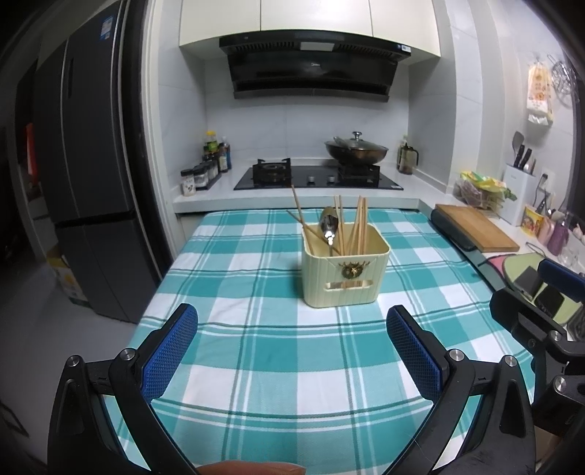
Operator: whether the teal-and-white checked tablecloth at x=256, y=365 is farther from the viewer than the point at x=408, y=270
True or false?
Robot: False.
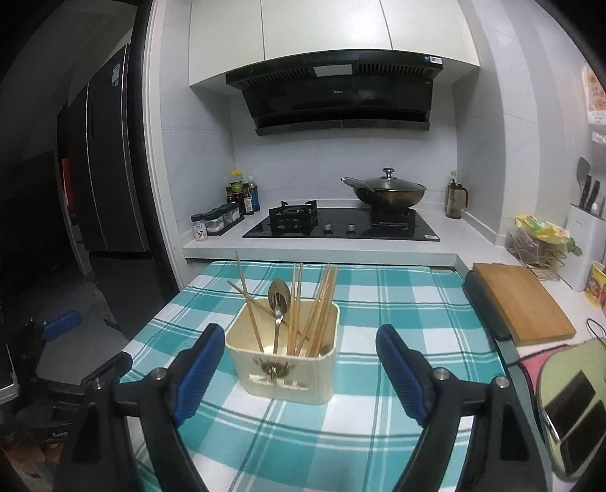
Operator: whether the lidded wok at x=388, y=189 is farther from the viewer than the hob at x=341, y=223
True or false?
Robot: False.
